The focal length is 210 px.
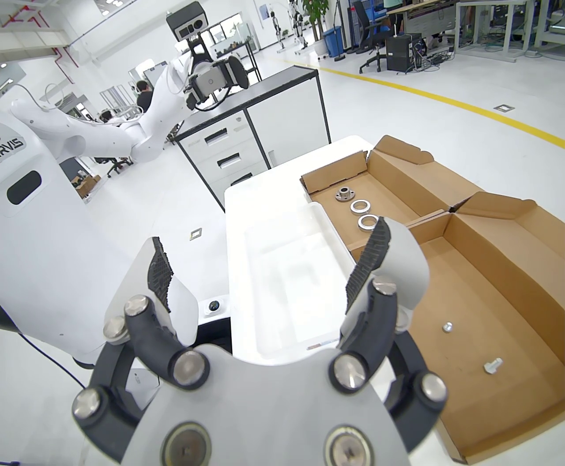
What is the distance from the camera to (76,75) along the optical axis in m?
4.966

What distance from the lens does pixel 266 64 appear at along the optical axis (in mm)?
5028

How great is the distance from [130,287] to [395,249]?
4.16 inches

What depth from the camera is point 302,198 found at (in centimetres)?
68.6

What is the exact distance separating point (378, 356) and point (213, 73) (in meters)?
0.507

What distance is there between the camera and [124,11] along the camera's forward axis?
14.427 ft

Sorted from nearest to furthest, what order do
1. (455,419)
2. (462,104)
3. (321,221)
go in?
(455,419) → (321,221) → (462,104)

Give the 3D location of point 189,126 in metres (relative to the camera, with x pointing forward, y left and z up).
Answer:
(1.052, 0.407, 0.493)

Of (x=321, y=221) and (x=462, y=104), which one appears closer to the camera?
(x=321, y=221)

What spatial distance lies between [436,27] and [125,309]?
4.804m

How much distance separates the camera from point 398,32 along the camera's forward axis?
302.5 cm

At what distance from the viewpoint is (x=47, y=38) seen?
165.81 inches

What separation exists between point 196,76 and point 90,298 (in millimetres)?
458

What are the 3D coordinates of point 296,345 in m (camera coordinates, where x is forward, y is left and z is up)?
(0.380, -0.046, -0.217)

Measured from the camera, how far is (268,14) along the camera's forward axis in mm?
4987

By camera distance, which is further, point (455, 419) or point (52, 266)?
point (52, 266)

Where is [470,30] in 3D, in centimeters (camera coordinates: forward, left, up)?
(269.0, -297.2, 288.7)

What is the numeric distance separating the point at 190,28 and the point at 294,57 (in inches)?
245.72

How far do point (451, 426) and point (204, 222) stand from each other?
2016 mm

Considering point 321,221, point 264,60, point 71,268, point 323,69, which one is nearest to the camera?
point 71,268

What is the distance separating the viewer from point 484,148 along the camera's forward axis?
143.3 centimetres

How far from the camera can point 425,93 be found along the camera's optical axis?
2.264m

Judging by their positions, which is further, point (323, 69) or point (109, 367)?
point (323, 69)
